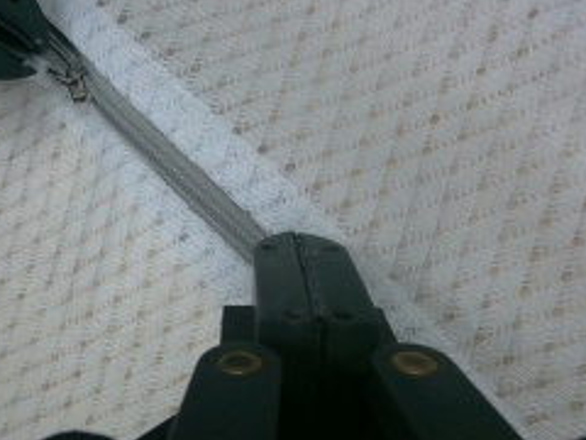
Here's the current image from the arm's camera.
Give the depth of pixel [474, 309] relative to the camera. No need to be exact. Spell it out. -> one hundred four millimetres
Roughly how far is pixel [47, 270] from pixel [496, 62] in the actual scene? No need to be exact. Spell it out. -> one hundred seven millimetres
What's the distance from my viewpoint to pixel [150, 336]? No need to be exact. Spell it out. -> one hundred thirteen millimetres
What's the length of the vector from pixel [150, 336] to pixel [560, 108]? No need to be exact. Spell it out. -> ninety-four millimetres
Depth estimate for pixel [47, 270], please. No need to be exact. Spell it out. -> one hundred twenty-one millimetres
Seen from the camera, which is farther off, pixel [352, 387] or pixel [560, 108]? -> pixel [560, 108]
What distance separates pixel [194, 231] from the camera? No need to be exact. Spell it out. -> one hundred seventeen millimetres
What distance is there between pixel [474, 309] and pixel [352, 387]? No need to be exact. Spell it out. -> forty-two millimetres
